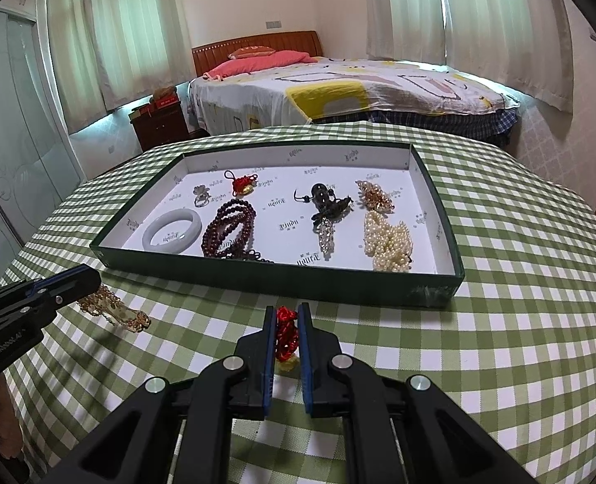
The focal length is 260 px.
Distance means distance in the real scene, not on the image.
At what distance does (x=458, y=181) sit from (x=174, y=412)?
35.1 cm

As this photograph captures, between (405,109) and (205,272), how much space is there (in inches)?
28.46

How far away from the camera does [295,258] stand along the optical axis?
0.20 metres

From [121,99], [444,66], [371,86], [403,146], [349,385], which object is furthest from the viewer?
[121,99]

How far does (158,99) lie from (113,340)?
224.6 cm

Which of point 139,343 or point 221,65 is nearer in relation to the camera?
point 139,343

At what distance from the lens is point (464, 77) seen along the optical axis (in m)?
1.00

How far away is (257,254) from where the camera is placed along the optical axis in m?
0.21

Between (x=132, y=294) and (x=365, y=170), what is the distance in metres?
0.29

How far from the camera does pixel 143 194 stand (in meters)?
0.28

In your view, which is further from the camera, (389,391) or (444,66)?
(444,66)

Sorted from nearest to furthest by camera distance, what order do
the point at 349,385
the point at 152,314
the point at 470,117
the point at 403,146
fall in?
the point at 349,385, the point at 152,314, the point at 403,146, the point at 470,117

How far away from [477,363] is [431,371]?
0.116ft

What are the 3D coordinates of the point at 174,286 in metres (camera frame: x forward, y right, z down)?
(0.194, -0.104, 0.037)

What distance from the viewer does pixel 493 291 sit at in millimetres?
153

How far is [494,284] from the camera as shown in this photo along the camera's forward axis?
158 mm

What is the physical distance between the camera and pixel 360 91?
0.54 metres

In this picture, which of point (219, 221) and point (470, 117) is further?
point (470, 117)

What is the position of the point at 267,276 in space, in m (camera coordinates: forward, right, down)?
(0.162, -0.019, 0.022)

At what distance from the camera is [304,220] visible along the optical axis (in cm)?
23.7

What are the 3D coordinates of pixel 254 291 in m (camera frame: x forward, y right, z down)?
(0.180, -0.032, 0.036)

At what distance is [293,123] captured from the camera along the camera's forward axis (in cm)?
52.8
